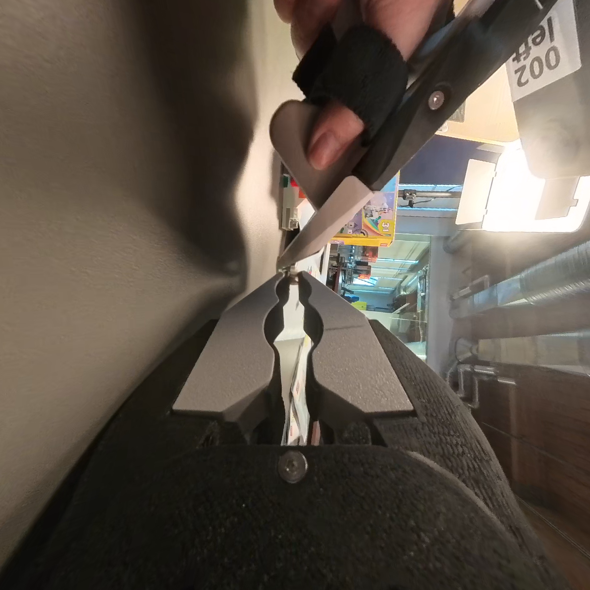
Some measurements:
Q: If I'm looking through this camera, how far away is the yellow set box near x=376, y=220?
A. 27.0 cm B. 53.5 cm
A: B
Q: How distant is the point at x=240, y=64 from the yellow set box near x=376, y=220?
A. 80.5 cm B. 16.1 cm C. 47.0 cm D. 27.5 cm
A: C
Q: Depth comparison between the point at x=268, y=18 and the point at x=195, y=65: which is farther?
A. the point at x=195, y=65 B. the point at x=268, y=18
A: B
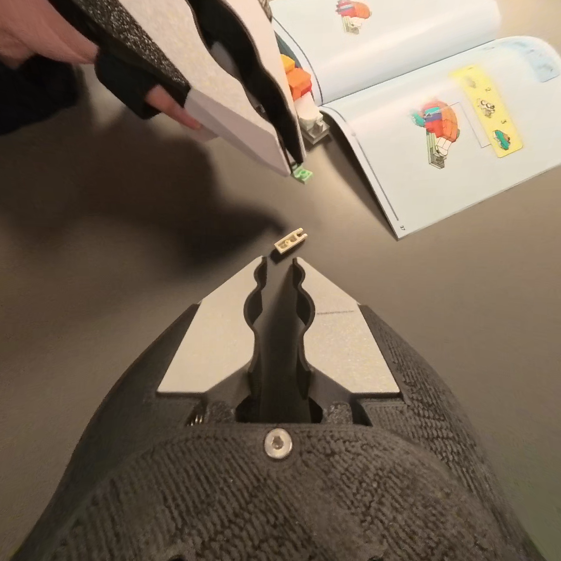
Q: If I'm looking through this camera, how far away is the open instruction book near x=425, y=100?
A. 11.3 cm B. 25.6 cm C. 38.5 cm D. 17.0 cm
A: D
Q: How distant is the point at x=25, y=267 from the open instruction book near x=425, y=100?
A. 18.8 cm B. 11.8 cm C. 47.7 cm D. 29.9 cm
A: D
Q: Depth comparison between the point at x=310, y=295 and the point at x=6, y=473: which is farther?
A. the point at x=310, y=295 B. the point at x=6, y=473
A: B
